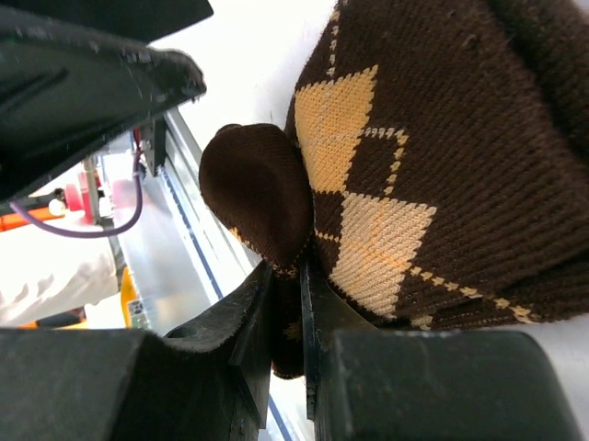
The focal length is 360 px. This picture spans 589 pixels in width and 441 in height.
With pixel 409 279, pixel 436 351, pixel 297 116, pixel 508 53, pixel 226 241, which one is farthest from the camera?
pixel 226 241

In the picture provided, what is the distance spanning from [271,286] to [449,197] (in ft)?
0.209

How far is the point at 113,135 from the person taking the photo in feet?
0.374

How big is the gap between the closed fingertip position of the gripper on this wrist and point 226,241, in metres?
0.112

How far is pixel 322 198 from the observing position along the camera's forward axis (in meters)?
0.112

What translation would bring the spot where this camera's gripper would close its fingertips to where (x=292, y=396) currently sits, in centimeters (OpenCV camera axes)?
(0.0, 8.7, 6.3)

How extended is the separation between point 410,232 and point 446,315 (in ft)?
0.067

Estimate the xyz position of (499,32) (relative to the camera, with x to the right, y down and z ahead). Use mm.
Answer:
(36, -34, 65)

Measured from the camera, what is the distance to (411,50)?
0.076 m

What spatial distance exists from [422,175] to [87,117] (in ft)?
0.328

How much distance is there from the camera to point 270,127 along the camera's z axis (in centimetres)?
12.5

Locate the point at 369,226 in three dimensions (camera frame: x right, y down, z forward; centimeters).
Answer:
(1.8, 0.2, 9.6)

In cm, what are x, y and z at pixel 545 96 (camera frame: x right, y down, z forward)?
(4.3, -2.2, 6.3)

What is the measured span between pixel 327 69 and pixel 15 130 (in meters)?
0.097

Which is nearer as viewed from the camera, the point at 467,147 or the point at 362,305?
the point at 467,147

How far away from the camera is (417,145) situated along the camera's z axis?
0.079 metres

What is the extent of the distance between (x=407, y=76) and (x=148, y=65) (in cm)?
7.0

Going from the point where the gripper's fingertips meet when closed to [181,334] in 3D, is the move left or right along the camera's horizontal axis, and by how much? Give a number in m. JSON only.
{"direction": "left", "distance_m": 0.019}

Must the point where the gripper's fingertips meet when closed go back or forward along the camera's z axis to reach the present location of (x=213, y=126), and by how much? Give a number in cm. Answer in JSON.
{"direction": "forward", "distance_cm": 8.8}

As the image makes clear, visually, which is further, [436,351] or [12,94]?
[12,94]

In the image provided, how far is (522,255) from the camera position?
0.063 m

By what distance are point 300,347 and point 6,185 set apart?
0.358 feet

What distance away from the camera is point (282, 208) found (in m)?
0.122

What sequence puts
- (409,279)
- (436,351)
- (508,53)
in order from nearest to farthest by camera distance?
1. (436,351)
2. (508,53)
3. (409,279)

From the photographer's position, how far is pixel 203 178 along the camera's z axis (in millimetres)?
128

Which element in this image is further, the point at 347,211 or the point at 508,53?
the point at 347,211

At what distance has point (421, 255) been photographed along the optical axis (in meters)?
0.082
